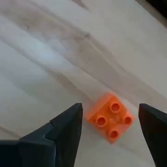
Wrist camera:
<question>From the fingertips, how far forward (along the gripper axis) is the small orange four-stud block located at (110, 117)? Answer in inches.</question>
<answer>0.6</answer>
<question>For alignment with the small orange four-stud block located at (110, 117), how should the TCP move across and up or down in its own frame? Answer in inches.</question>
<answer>0.0 to the left, then 0.6 down</answer>
